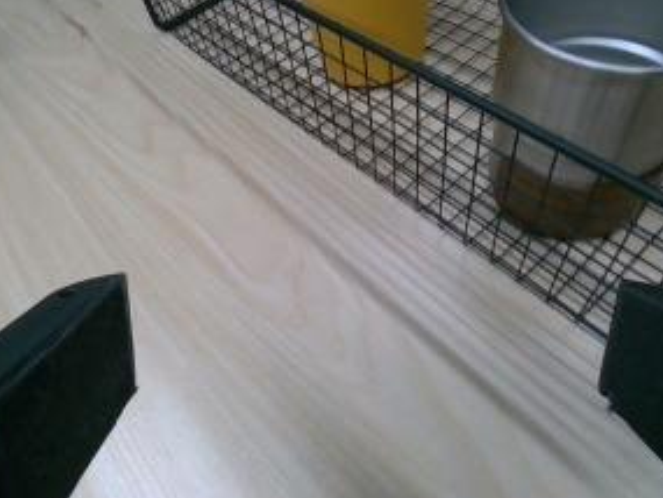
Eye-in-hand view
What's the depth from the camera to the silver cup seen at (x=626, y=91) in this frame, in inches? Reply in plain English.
The silver cup seen at (x=626, y=91) appears at a camera distance of 5.7 inches.
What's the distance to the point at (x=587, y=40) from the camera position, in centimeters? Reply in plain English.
The point at (x=587, y=40) appears at a camera distance of 20.8 centimeters.
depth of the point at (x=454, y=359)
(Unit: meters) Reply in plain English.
The estimated depth of the point at (x=454, y=359) from the camera is 0.189 meters.
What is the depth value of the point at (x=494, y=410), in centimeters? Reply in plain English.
In this image, the depth of the point at (x=494, y=410) is roughly 17.7 centimeters.
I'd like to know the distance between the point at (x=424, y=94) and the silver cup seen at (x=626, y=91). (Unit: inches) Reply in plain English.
distance from the point at (x=424, y=94) to the silver cup seen at (x=626, y=91) is roughly 5.5 inches
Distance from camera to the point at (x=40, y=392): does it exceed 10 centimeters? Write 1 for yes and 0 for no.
0
